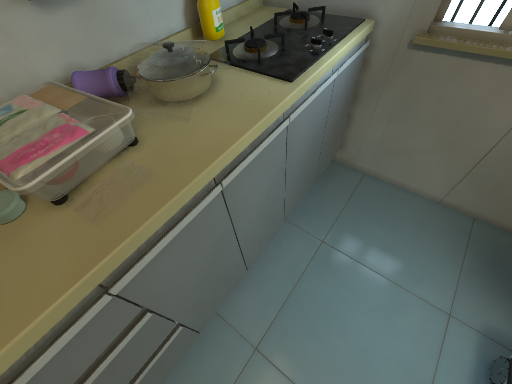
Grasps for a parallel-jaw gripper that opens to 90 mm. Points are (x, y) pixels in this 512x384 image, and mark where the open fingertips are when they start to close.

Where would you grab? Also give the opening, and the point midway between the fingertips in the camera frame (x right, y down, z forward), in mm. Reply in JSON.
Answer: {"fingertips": [[48, 208], [72, 190]], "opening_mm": 52, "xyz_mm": [-404, 16, 479]}

